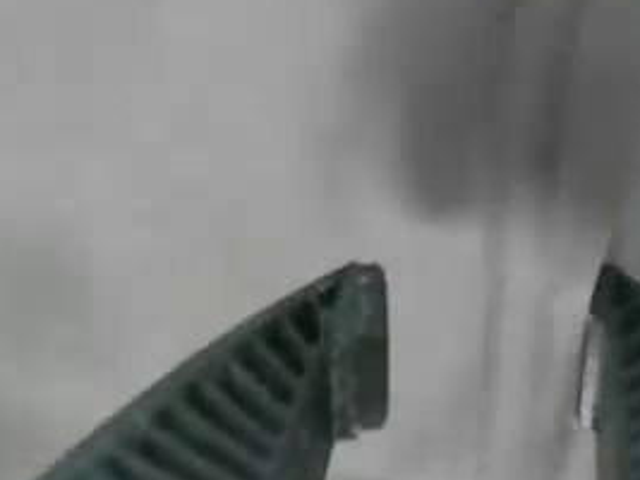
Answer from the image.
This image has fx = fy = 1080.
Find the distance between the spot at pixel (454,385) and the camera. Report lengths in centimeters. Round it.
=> About 18 centimeters.
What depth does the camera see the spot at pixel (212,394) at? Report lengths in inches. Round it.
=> About 4 inches.
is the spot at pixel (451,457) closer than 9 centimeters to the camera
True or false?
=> False.
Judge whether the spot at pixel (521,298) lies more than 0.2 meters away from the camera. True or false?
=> False.
